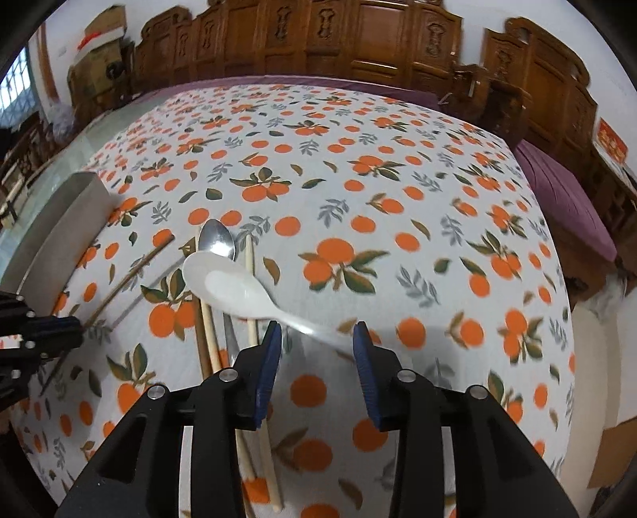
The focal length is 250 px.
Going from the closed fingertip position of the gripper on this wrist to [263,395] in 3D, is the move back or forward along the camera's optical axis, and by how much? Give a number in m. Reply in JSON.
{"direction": "back", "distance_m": 0.054}

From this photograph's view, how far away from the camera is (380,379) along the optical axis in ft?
0.259

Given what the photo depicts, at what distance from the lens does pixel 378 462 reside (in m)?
0.105

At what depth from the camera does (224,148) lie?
0.273 metres

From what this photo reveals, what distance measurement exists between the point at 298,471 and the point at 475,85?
68.2 cm

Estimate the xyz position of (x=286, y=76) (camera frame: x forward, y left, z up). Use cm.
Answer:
(85.9, 13.8, 87.4)

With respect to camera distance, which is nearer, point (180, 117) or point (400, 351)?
point (400, 351)

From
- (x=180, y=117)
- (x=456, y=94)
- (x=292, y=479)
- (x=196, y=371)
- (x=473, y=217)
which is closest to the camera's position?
(x=292, y=479)

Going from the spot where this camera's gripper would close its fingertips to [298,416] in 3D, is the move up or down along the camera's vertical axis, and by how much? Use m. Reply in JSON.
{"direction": "down", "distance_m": 0.047}

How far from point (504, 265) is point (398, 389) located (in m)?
0.187

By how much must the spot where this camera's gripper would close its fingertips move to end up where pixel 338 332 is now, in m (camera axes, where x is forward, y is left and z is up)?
(0.021, -0.012, -0.003)

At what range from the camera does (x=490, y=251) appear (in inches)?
7.40

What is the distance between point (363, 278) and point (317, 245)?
4.4 centimetres

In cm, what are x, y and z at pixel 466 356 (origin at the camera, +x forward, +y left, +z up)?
(13.8, -10.3, -6.0)

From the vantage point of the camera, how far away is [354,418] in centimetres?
12.1

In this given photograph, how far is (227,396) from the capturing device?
6.8 cm

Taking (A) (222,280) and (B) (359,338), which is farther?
(A) (222,280)

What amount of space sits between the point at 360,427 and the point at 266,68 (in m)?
1.368

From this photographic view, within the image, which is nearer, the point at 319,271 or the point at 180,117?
the point at 319,271

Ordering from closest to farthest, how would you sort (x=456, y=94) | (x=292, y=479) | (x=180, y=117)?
(x=292, y=479) → (x=180, y=117) → (x=456, y=94)

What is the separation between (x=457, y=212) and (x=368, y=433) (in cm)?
21.2

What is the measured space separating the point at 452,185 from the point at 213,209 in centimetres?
25.6

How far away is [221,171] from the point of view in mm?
243

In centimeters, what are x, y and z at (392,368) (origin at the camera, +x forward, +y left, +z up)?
(8.5, -2.9, -3.8)

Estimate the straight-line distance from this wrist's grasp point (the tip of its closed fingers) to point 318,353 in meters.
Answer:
0.020

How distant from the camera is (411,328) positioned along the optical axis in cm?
15.1

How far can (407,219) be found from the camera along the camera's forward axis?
0.671ft
